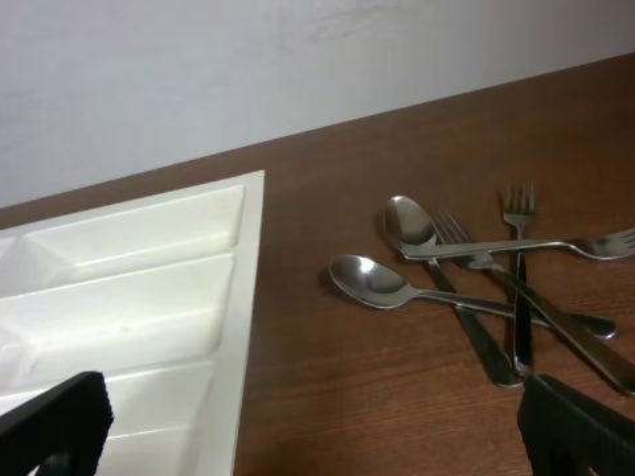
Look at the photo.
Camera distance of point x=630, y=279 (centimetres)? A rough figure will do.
29cm.
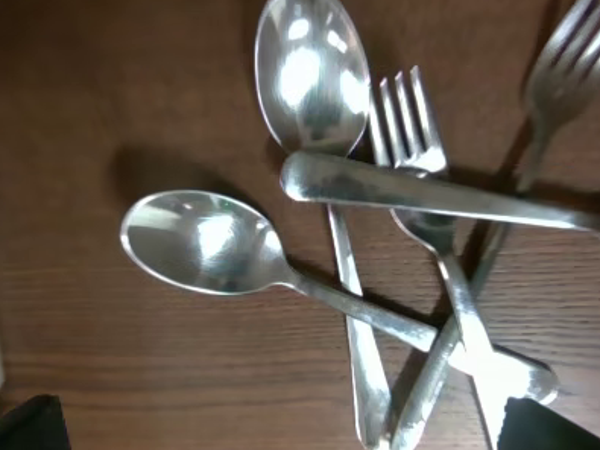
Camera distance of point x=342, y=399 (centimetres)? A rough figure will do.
22cm.
